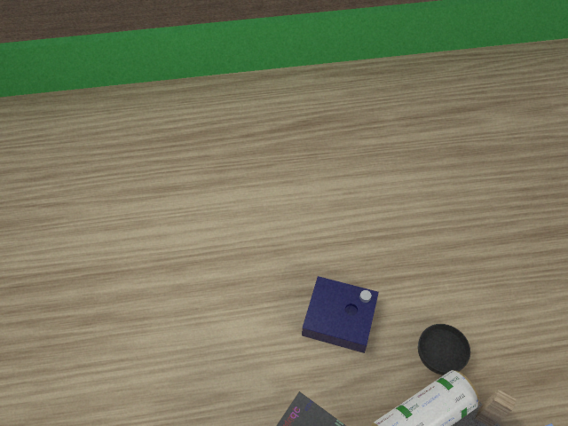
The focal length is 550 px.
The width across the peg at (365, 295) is 15 mm.
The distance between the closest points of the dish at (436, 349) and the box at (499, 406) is 49 mm.
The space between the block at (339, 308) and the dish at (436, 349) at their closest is 67 mm.
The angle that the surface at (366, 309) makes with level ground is 0°.
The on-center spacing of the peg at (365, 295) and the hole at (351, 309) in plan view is 28 mm.
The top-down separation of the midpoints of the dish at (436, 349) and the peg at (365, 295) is 124 mm.
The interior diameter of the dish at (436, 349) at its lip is 66 mm.
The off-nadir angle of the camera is 35°.
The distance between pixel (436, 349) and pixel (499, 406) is 127 mm.
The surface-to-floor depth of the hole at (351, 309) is 7 mm.
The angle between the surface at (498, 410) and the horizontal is 90°.
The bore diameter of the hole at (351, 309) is 18 mm.
